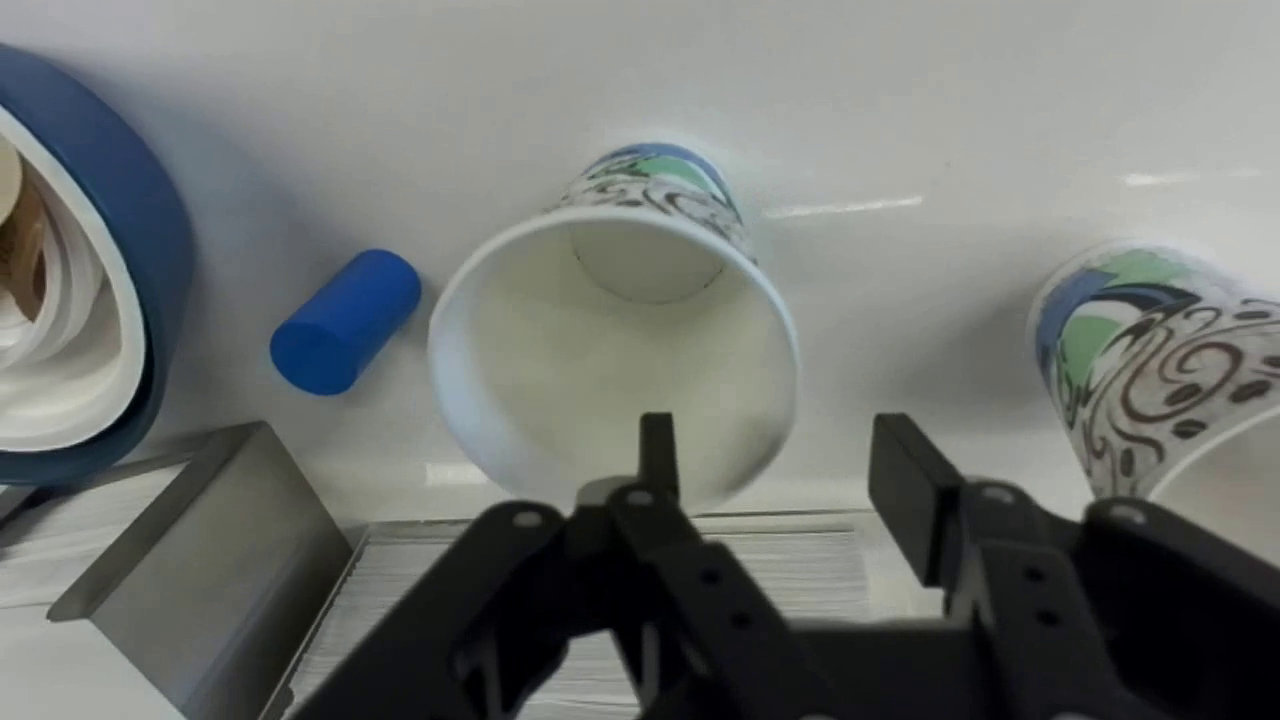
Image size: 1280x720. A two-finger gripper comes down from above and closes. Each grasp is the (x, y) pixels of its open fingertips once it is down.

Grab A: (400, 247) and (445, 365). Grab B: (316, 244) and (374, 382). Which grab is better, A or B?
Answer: B

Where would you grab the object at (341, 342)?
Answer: [[291, 268], [409, 363]]

